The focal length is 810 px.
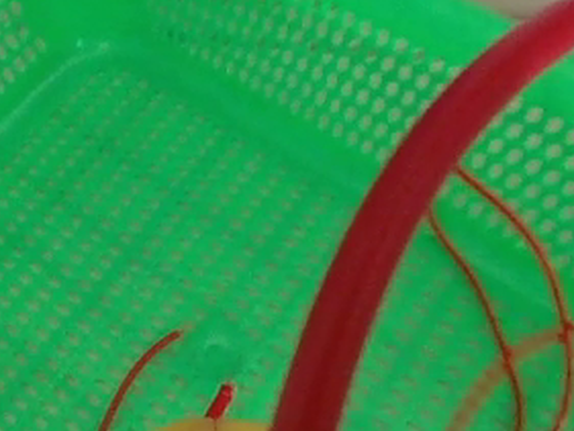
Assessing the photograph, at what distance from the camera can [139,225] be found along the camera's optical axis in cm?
34.6

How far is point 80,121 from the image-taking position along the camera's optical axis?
1.206 feet

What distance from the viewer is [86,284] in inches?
13.19

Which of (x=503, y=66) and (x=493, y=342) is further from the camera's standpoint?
(x=493, y=342)

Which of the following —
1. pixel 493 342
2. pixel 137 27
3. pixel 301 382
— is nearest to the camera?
pixel 301 382

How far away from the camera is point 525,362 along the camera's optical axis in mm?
316

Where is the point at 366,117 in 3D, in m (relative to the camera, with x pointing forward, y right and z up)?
(0.325, 0.031, 0.039)

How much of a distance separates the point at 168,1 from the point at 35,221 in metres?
0.114

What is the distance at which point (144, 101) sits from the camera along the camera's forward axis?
14.57 inches

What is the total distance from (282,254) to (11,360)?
12.0cm

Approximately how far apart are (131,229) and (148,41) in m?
0.093

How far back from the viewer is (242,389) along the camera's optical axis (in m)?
0.316

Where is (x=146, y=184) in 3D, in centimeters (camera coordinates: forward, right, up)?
(35.3, -6.3, 1.4)

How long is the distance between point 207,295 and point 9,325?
84 mm

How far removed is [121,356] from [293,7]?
154mm

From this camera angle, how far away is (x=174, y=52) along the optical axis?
36.8 centimetres

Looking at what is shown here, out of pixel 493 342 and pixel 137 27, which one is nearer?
pixel 493 342

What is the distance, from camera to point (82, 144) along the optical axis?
14.27 inches

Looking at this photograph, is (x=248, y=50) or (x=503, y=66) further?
(x=248, y=50)

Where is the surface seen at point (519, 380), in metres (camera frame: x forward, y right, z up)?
(0.313, 0.086, -0.061)

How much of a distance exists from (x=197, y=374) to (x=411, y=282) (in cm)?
9.3

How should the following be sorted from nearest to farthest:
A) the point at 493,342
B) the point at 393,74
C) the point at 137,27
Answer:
the point at 393,74 < the point at 493,342 < the point at 137,27

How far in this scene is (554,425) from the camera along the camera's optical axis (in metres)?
0.308
